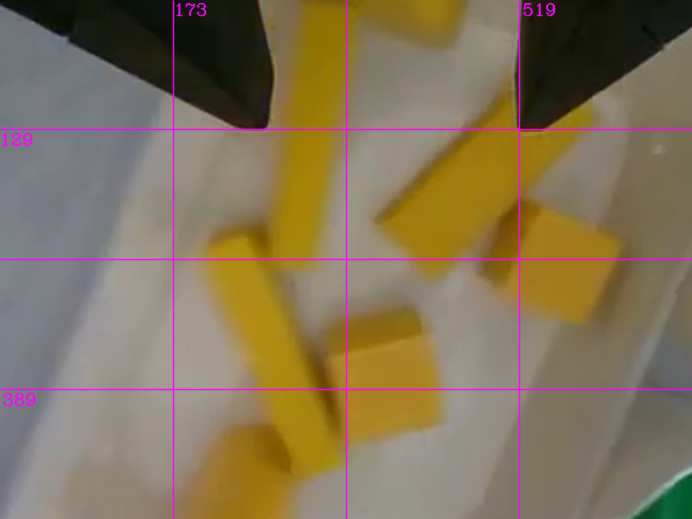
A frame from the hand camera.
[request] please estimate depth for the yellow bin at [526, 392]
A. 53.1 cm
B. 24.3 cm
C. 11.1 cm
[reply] B. 24.3 cm
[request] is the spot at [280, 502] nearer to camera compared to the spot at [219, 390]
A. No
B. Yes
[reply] B. Yes
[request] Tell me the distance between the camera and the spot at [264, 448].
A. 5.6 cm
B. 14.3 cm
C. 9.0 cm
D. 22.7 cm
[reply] D. 22.7 cm
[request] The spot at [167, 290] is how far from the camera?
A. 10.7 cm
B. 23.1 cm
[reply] B. 23.1 cm
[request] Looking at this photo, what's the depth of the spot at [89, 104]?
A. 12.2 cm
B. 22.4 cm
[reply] B. 22.4 cm
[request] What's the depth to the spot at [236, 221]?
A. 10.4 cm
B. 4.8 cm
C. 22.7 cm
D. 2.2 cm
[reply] C. 22.7 cm
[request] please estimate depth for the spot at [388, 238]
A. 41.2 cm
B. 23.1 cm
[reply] B. 23.1 cm
